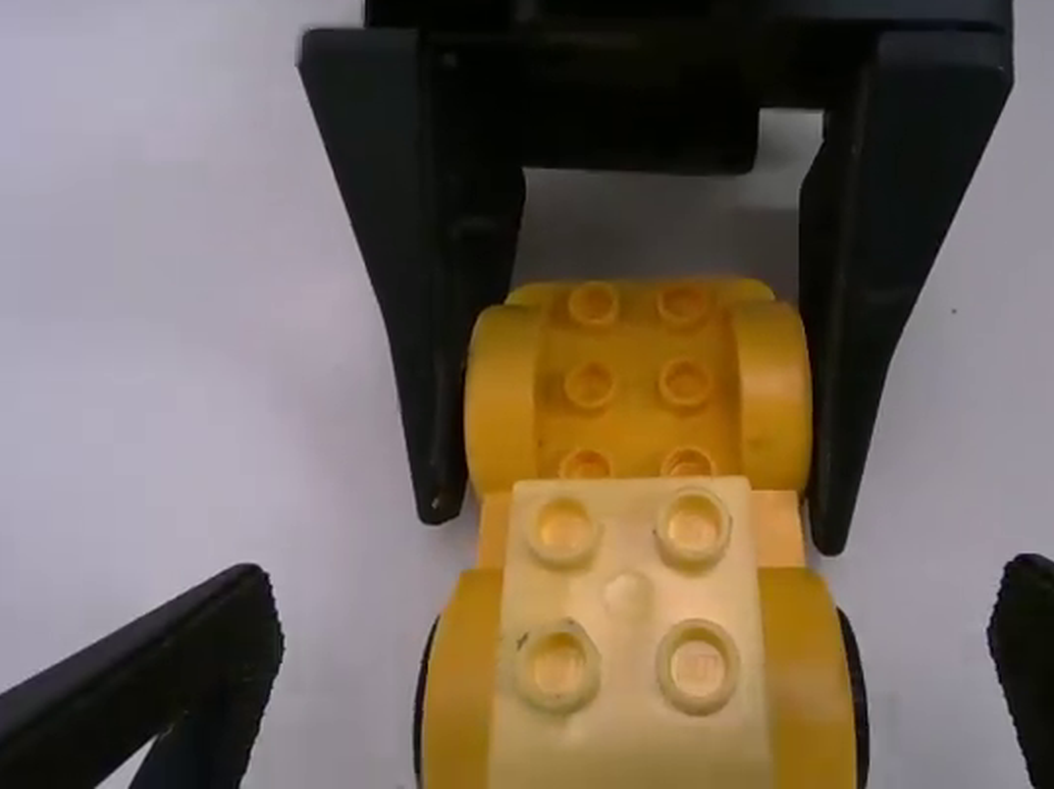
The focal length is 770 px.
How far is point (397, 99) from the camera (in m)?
0.11
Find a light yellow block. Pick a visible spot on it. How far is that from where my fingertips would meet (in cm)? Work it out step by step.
Where the fingertips would meet: pixel (637, 603), depth: about 9.5 cm
Light yellow block: pixel (631, 636), depth: about 9.4 cm
Forward = object depth - fingertip depth = 9.4 - 9.5 = -0.1 cm
Right of the fingertips: about -0.1 cm
Down from the fingertips: about 0.4 cm
Distance = sqrt(forward^2 + right^2 + down^2) = sqrt((-0.1)^2 + (-0.1)^2 + 0.4^2) = 0.4 cm
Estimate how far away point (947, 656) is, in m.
0.13
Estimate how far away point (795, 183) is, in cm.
18.3
